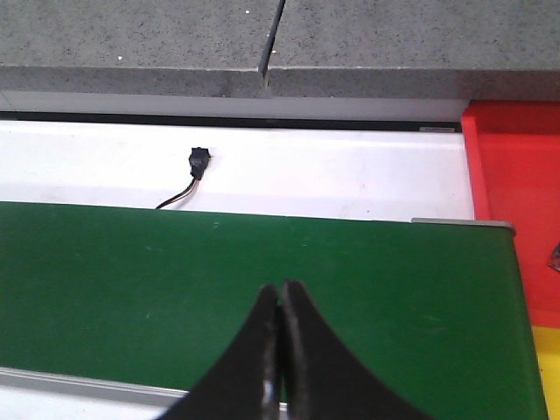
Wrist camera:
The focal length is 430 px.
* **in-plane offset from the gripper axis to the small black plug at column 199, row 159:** Left by 9.7 cm; down by 6.2 cm
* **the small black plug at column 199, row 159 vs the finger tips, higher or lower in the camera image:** Higher
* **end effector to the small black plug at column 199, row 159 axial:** 39.0 cm
